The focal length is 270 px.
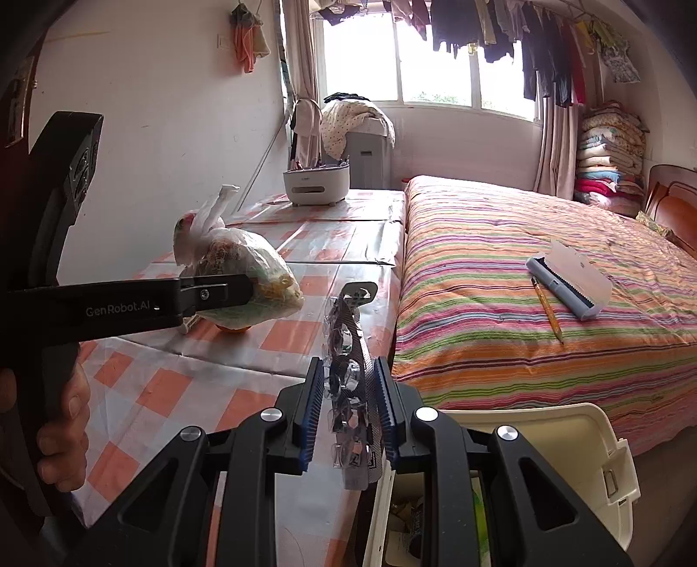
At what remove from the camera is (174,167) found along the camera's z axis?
718 mm

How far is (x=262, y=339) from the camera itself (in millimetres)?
287

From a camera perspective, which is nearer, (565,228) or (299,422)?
(299,422)

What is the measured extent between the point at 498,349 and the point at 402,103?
8.709 ft

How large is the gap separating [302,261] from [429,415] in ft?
1.350

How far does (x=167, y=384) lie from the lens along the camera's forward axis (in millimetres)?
226

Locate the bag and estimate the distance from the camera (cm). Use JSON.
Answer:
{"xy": [248, 271], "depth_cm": 15.7}

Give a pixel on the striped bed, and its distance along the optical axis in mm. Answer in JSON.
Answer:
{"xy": [523, 305], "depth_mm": 303}

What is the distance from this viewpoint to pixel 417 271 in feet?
1.452

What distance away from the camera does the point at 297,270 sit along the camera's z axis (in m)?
0.431

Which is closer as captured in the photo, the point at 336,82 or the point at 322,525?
the point at 322,525

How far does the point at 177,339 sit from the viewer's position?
0.289 m

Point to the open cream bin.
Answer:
(566, 436)

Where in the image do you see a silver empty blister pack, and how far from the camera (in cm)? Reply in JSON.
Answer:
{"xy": [349, 340], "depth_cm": 12.7}

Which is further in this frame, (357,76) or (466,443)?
(357,76)

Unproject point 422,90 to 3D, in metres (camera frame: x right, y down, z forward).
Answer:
(0.719, -2.008, 1.960)

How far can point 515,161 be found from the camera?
2.051 m

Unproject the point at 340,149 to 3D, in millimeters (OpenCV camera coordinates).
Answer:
(-65, -1152, 1880)

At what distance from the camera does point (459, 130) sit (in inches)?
81.54

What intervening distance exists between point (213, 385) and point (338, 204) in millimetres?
700

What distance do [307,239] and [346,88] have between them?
2.477 metres
